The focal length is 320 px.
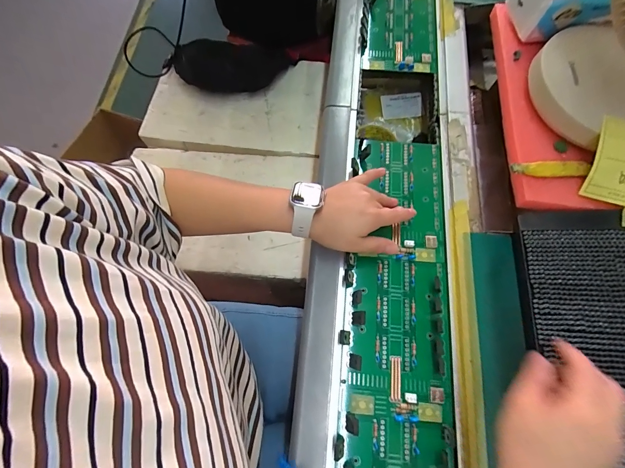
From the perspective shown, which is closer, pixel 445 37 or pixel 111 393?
pixel 111 393

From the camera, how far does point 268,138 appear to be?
75.1cm

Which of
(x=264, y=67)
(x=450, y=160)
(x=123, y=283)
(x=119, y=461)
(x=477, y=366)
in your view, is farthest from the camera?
(x=264, y=67)

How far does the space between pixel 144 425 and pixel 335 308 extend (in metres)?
0.228

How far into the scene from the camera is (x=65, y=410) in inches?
6.85

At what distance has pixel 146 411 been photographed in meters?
0.206

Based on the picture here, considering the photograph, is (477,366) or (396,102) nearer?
(477,366)

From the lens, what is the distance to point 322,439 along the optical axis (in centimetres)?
33.6

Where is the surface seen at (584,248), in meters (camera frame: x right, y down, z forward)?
(0.309, 0.016, 0.366)

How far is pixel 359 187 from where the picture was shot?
0.377m

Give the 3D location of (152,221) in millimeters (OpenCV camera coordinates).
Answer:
(-161, -12, 323)

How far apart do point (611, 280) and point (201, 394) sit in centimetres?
42.8

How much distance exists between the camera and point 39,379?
0.170 meters

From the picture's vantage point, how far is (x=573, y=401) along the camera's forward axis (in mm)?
238

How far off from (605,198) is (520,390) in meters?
0.269

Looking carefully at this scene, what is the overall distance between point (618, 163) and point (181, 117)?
0.799 m

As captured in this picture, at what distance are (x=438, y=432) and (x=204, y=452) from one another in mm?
245

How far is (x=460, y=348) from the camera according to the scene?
0.365 metres

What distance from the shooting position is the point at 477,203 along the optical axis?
0.429m

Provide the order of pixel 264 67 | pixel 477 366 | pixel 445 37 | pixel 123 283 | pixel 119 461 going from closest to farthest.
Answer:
1. pixel 119 461
2. pixel 123 283
3. pixel 477 366
4. pixel 445 37
5. pixel 264 67

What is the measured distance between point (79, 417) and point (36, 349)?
1.74 inches

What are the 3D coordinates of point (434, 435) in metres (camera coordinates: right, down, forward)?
(0.130, 0.215, 0.342)
